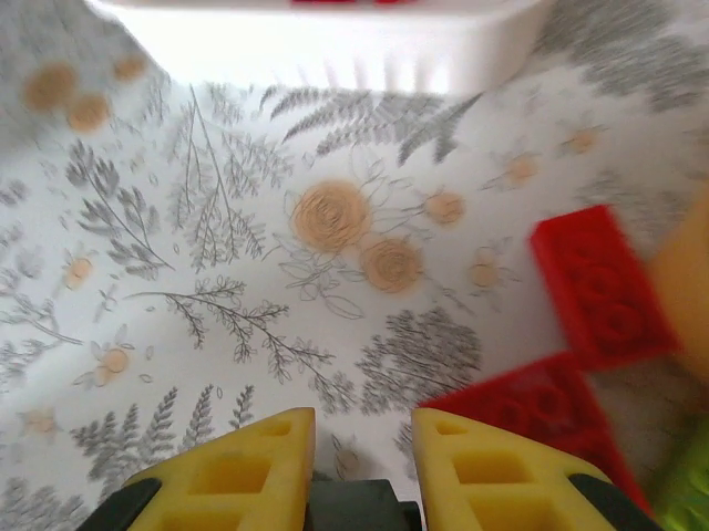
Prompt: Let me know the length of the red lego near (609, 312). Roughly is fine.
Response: 6 centimetres

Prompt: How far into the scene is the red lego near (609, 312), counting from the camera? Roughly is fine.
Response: 17 centimetres

